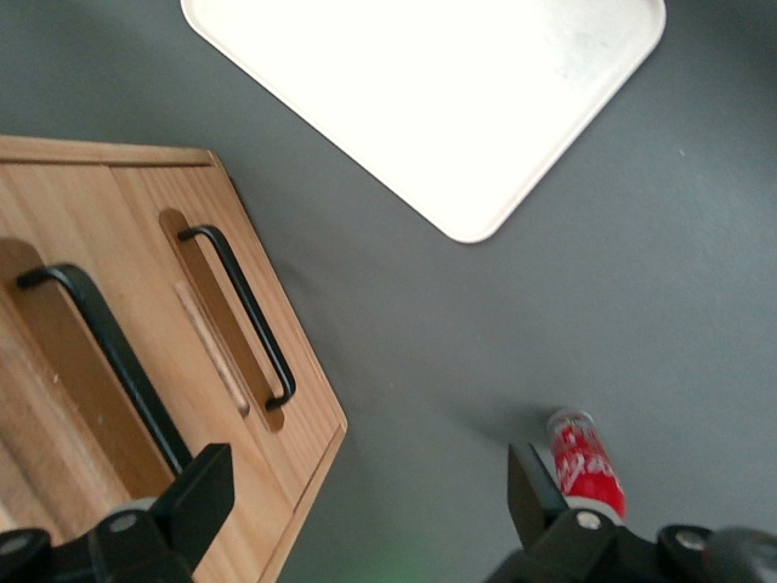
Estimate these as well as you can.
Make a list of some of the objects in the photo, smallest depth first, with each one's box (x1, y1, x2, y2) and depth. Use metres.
1. wooden drawer cabinet: [0, 137, 346, 582]; 0.236 m
2. red Coca-Cola bottle: [548, 408, 626, 522]; 0.406 m
3. white rectangular board: [182, 0, 665, 243]; 0.442 m

